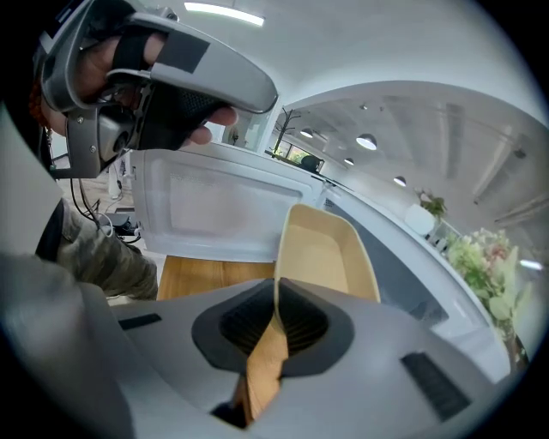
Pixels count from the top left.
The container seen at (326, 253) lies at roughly 0.18 m from the camera.
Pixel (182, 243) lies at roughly 0.25 m from the camera.
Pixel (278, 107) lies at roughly 2.44 m from the camera.
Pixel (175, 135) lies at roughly 0.09 m from the camera.
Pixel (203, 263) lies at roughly 0.29 m from the camera.
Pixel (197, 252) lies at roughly 0.28 m from the camera.
